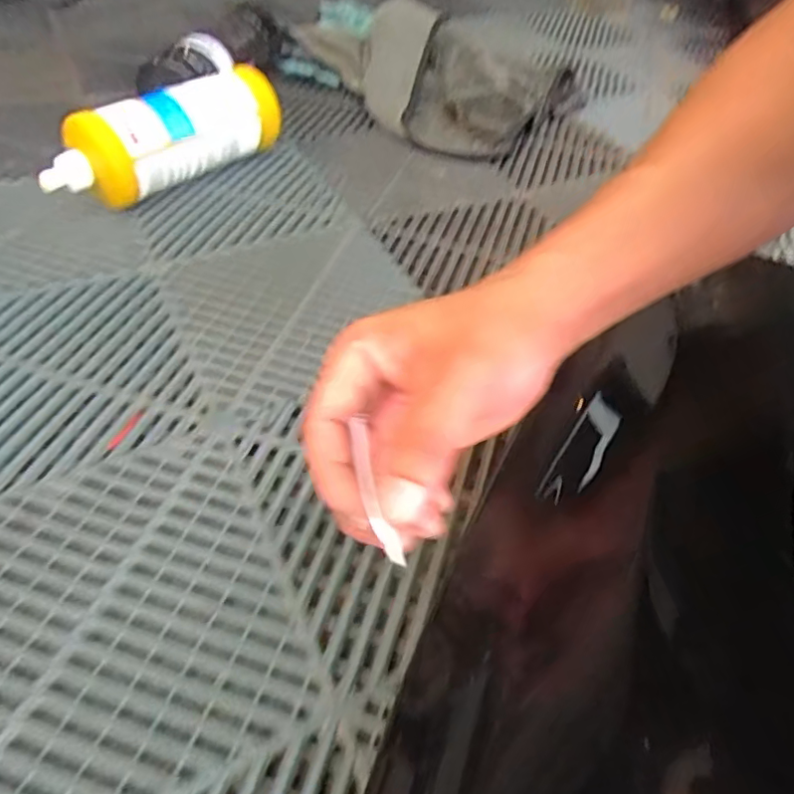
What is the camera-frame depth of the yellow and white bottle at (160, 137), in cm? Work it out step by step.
Edge pixels: (38, 180), (282, 109)
True size across the view ≈ 25.5 cm
Size in the image = √((282 − 38)² + (180 − 109)²) = 254 px
Focal length ≈ 590 px
Depth = focal length × true size ÷ size in the image = 590 × 25.5 ÷ 254 = 59.2 cm
